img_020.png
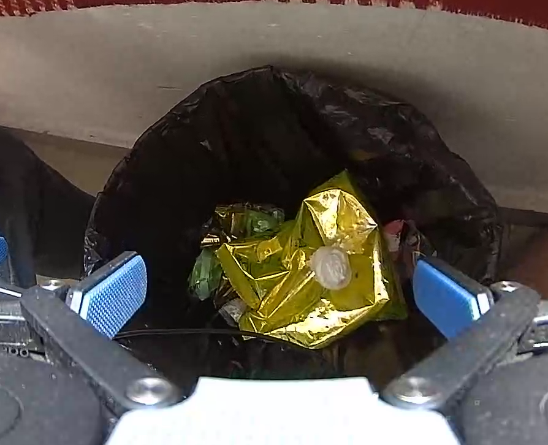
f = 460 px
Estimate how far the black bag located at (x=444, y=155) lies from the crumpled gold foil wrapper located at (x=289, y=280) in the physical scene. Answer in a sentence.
distance from the crumpled gold foil wrapper located at (x=289, y=280) to the black bag located at (x=444, y=155) is roughly 17.0 centimeters
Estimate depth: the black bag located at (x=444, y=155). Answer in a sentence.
The black bag located at (x=444, y=155) lies at roughly 29.4 centimeters from the camera.
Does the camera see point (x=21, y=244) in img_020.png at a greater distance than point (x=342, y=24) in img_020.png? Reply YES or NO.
YES
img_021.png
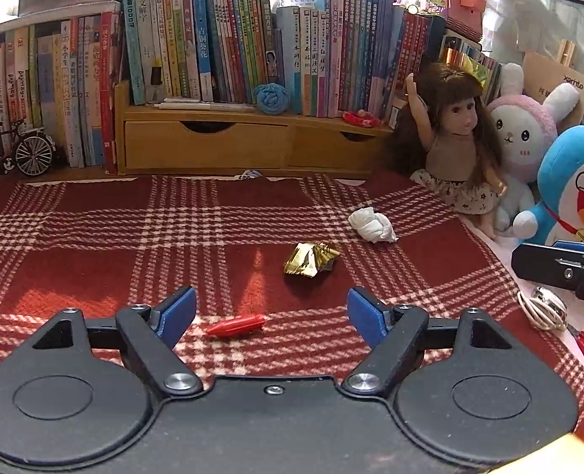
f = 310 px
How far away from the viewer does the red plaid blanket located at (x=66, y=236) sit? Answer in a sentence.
The camera depth at the red plaid blanket located at (x=66, y=236) is 25.9 centimeters.
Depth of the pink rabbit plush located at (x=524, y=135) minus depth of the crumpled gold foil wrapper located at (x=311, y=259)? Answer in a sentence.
Along the optical axis, the pink rabbit plush located at (x=524, y=135) is offset behind the crumpled gold foil wrapper located at (x=311, y=259) by 11.6 centimeters.
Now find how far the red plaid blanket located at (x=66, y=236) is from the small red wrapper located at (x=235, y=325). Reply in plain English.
Straight-line distance, the small red wrapper located at (x=235, y=325) to the red plaid blanket located at (x=66, y=236): 20.2 centimeters.
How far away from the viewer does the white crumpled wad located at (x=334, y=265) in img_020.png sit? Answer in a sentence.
Along the camera's viewing axis, the white crumpled wad located at (x=334, y=265) in img_020.png is 37.5 centimeters out.
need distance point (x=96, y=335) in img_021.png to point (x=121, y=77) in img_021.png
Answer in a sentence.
Point (x=96, y=335) in img_021.png and point (x=121, y=77) in img_021.png sit about 41.9 centimeters from each other.
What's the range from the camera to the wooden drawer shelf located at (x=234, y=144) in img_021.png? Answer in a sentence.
From the lens, the wooden drawer shelf located at (x=234, y=144) in img_021.png is about 42.7 centimeters away.
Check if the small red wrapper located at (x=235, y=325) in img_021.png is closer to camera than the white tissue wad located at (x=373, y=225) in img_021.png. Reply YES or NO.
YES
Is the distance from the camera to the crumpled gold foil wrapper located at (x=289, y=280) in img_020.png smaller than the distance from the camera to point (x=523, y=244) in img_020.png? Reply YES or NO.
YES
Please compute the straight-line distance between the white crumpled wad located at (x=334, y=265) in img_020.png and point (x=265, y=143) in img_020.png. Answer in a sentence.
The distance from the white crumpled wad located at (x=334, y=265) in img_020.png to point (x=265, y=143) in img_020.png is 11.9 centimeters.
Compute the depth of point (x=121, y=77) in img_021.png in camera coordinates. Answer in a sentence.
Point (x=121, y=77) in img_021.png appears at a camera distance of 35.5 centimeters.
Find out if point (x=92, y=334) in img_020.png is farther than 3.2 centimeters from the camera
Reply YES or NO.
YES
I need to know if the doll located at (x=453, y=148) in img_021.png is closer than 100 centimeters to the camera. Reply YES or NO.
YES
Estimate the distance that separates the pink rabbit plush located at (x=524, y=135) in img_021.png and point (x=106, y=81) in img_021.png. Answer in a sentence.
As the crow flies, the pink rabbit plush located at (x=524, y=135) in img_021.png to point (x=106, y=81) in img_021.png is 63.4 centimeters.
